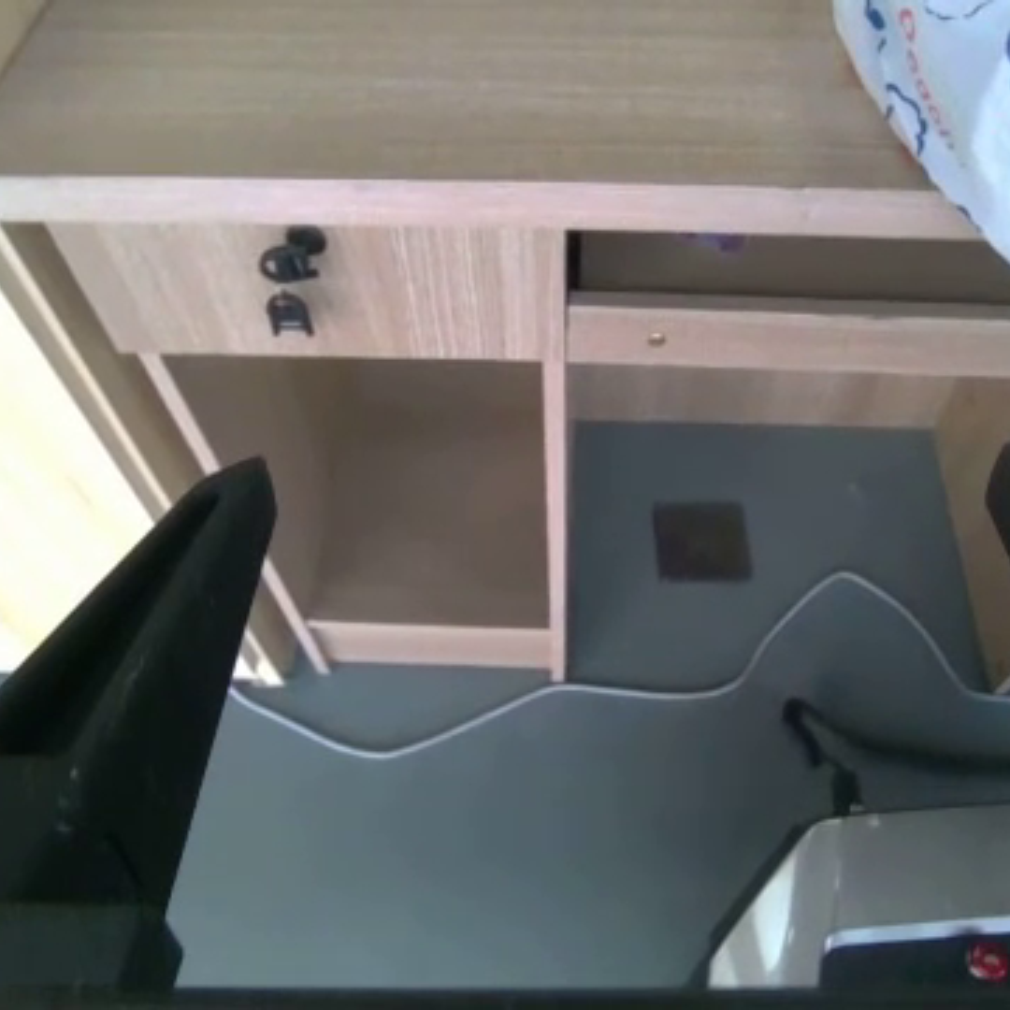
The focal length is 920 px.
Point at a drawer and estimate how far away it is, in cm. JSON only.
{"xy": [419, 293], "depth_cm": 55.2}
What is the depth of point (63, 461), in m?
0.68
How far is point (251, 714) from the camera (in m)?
1.08
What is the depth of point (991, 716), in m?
1.05
